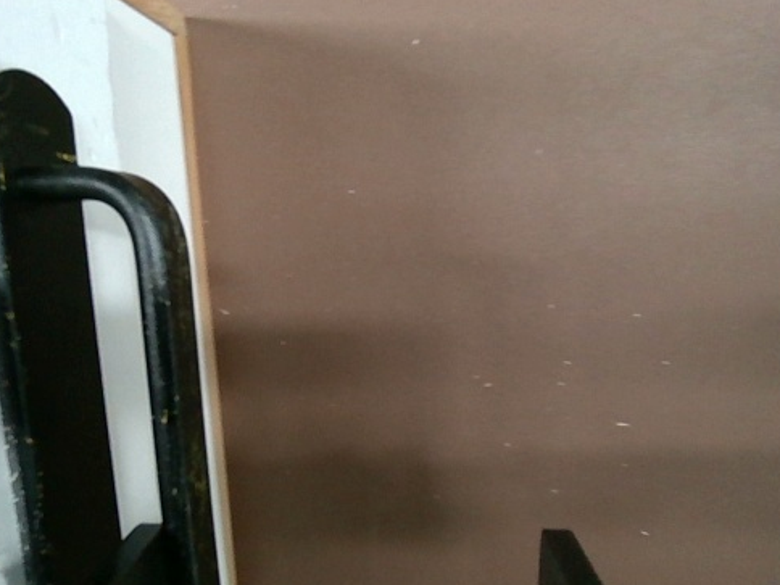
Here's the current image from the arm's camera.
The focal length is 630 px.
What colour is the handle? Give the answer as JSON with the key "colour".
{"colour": "black"}

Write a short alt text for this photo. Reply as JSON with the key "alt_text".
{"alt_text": "Close view of a worn handle on a panel beside a plain flat surface with small pale specks"}

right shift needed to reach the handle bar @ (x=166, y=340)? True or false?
False.

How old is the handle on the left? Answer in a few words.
Can't tell from the photo.

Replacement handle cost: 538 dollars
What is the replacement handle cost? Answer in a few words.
538 dollars

